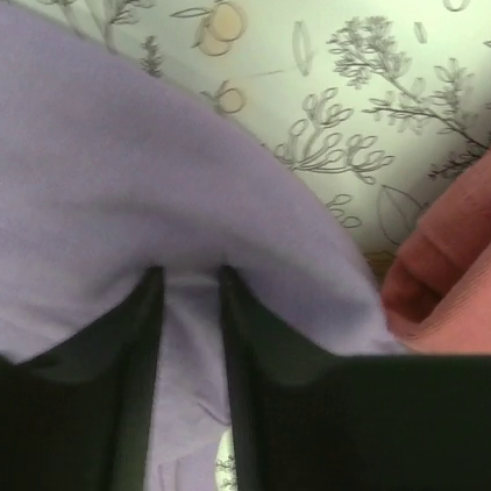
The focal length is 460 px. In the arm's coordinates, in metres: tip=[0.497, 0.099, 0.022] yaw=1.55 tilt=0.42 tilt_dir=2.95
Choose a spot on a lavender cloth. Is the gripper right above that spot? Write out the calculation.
Lavender cloth: at (9, 171)
Going straight down, the gripper lands at: (190, 275)
Error right in the picture: about -0.051 m
Error up in the picture: about 0.039 m
Picture right, in the arm's axes = (cos(yaw), sin(yaw)) = (cos(1.55), sin(1.55)) = (0.021, 1.000)
Picture up, in the arm's axes = (-sin(yaw), cos(yaw)) = (-1.000, 0.021)
Move = error right * picture right + error up * picture up = -0.051 * (0.021, 1.000) + 0.039 * (-1.000, 0.021) = (-0.040, -0.050) m
New position = tip + move = (0.497, 0.099) + (-0.040, -0.050) = (0.457, 0.049) m
Length of the move = sqrt((-0.040)^2 + (-0.050)^2) = 0.064 m
Lined up (within 0.02 m)? 0.064 >= 0.02, so no
